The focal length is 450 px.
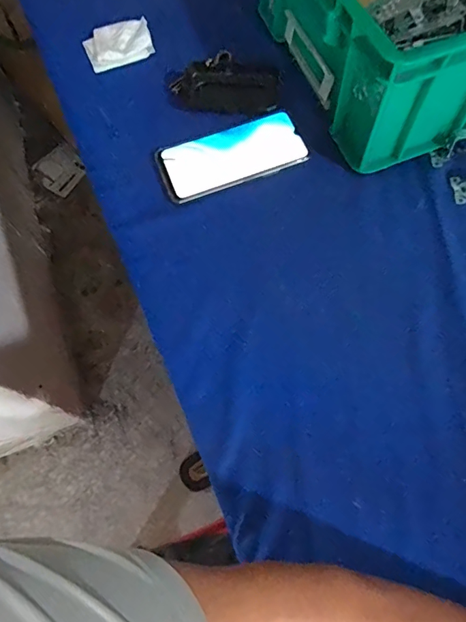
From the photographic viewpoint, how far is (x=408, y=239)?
0.47m

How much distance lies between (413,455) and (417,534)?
62mm

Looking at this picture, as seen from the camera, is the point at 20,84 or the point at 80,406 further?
the point at 20,84

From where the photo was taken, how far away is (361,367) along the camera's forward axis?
16.71 inches

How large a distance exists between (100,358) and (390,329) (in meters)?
0.91

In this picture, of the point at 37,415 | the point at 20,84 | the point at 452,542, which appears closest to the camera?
the point at 452,542

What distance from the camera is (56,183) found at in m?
1.37

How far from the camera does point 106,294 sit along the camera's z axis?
1237 mm

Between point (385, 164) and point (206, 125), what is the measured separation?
0.684 feet

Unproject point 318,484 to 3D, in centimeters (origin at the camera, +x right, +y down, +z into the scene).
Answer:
(7.3, 14.8, 38.6)

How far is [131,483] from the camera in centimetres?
105.8

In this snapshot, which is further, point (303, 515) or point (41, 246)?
point (41, 246)

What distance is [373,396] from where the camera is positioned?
0.41 meters

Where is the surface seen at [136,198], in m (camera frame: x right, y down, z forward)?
(-0.104, -0.122, 0.487)

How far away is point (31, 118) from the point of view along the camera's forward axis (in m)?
1.39

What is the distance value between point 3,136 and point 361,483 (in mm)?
1479

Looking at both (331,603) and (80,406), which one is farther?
(80,406)

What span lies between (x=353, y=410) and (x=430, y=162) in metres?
0.29

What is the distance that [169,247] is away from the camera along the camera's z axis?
1.549 ft

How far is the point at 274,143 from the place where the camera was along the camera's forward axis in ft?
1.66

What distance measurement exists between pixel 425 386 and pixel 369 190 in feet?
0.70

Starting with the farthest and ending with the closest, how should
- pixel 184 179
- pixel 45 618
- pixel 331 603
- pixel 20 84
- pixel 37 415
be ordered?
pixel 20 84 > pixel 37 415 > pixel 184 179 > pixel 331 603 > pixel 45 618

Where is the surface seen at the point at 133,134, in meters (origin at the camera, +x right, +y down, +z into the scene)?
(-0.114, -0.203, 0.520)
